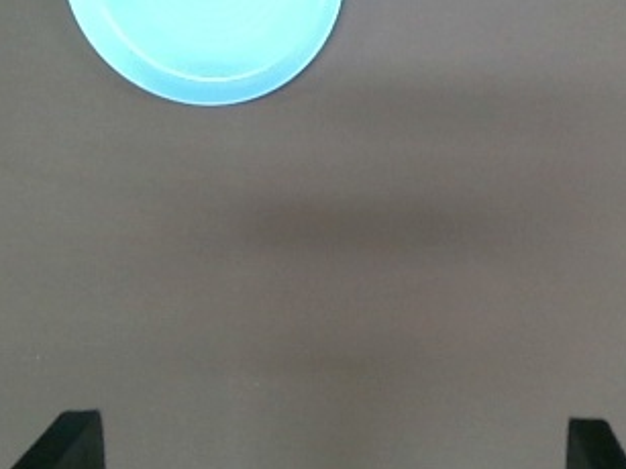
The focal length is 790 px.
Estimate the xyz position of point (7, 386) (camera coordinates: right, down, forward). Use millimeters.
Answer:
(-235, 116, 653)

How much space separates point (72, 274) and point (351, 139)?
0.233m

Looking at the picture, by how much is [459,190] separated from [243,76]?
0.583 ft

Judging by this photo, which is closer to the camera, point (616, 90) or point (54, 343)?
point (616, 90)

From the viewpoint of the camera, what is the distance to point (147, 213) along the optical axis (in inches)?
23.48

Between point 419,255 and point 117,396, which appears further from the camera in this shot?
point 117,396

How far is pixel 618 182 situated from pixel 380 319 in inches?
8.23

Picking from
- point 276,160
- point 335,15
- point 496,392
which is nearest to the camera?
point 335,15

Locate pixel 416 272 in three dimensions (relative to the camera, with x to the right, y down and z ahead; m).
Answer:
(0.080, 0.028, 0.603)

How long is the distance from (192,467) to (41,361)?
146mm

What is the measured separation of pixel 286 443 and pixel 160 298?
0.158m

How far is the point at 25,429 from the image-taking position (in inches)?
26.19

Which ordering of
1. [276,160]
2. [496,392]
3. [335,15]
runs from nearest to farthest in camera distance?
[335,15] → [276,160] → [496,392]

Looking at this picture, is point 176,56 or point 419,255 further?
point 419,255

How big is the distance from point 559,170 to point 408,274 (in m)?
0.138

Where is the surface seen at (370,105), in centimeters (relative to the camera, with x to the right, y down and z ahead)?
(4.1, -9.3, 56.0)

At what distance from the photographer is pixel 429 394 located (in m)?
0.640

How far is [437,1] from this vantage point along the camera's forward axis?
1.744 feet

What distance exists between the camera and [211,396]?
0.648m

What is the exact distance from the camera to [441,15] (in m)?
0.535

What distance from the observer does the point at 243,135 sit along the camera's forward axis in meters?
0.572

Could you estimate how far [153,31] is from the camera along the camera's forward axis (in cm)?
54.7

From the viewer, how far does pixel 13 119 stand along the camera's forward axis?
1.892 ft
